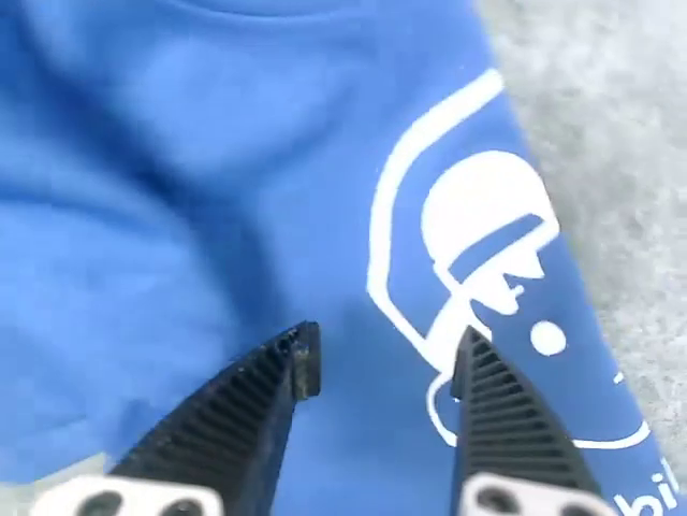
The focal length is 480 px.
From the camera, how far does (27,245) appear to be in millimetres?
129

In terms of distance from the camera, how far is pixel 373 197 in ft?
0.48

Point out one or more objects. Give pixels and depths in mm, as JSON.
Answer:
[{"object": "blue shirt", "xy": [162, 215], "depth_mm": 135}, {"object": "white logo", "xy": [472, 238], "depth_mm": 152}]

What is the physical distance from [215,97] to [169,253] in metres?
0.04

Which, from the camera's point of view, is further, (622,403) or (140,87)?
(622,403)

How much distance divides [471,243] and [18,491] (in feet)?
0.54

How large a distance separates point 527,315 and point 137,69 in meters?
0.14

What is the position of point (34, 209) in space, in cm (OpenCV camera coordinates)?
(-8.5, -1.3, 13.0)

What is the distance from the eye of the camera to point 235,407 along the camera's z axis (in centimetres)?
9.7

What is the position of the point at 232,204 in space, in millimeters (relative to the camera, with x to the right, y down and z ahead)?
(-36, -16, 142)

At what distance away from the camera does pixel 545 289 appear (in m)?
0.16

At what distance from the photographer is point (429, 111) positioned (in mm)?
142

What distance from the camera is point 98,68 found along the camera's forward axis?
127 mm

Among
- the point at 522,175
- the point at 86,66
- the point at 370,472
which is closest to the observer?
the point at 86,66

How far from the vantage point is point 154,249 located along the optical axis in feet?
0.44

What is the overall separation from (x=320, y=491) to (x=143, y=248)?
10.2 cm

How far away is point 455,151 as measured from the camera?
14.5cm

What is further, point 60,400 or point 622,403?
point 622,403
